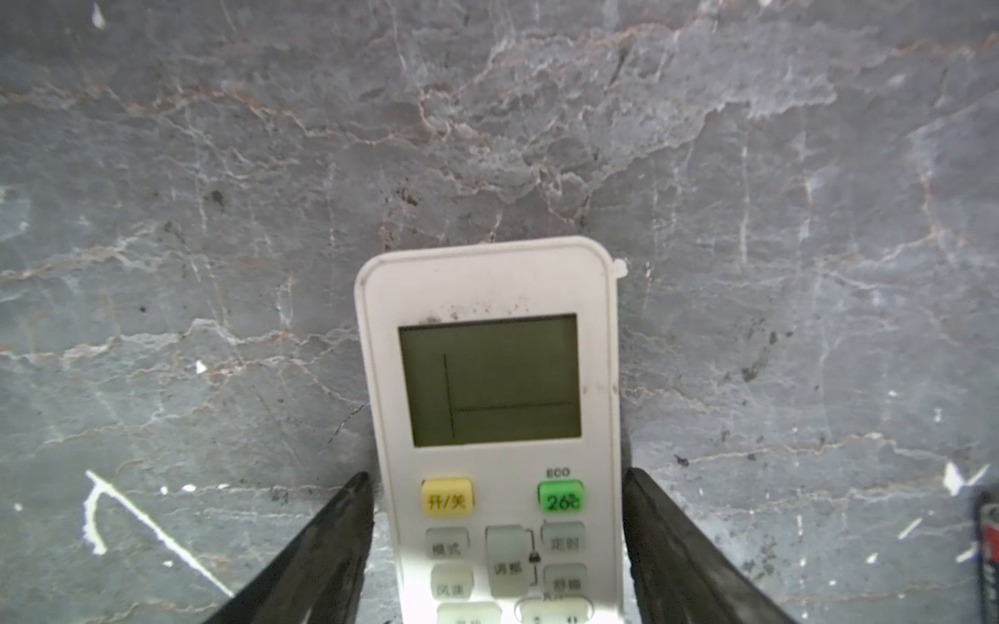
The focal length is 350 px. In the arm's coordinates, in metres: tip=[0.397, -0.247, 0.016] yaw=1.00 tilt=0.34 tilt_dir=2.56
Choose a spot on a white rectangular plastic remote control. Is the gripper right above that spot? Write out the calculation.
White rectangular plastic remote control: pixel (487, 326)
Where the gripper would land: (496, 497)
Offset right in the picture ~ -0.002 m
Offset up in the picture ~ 0.047 m
Picture right, in the arm's axes = (cos(yaw), sin(yaw)) = (cos(1.00), sin(1.00)) = (0.540, 0.841)
Picture up, in the arm's axes = (-sin(yaw), cos(yaw)) = (-0.841, 0.540)
Move = offset right * picture right + offset up * picture up = -0.002 * (0.540, 0.841) + 0.047 * (-0.841, 0.540) = (-0.041, 0.024) m
Target = tip + move = (0.397, -0.247) + (-0.041, 0.024) = (0.356, -0.223) m
Distance to move = sqrt((-0.041)**2 + 0.024**2) = 0.048 m
Lined up (within 0.02 m)? 0.048 >= 0.02, so no
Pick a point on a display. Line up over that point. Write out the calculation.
Display: pixel (494, 373)
Where the gripper would land: (496, 497)
Offset right in the picture ~ 0.000 m
Offset up in the picture ~ 0.038 m
Picture right, in the arm's axes = (cos(yaw), sin(yaw)) = (cos(1.00), sin(1.00)) = (0.540, 0.841)
Picture up, in the arm's axes = (-sin(yaw), cos(yaw)) = (-0.841, 0.540)
Move = offset right * picture right + offset up * picture up = 0.000 * (0.540, 0.841) + 0.038 * (-0.841, 0.540) = (-0.032, 0.021) m
Target = tip + move = (0.397, -0.247) + (-0.032, 0.021) = (0.365, -0.226) m
Distance to move = sqrt((-0.032)**2 + 0.021**2) = 0.038 m
Lined up before moving (within 0.02 m)? 0.038 >= 0.02, so no
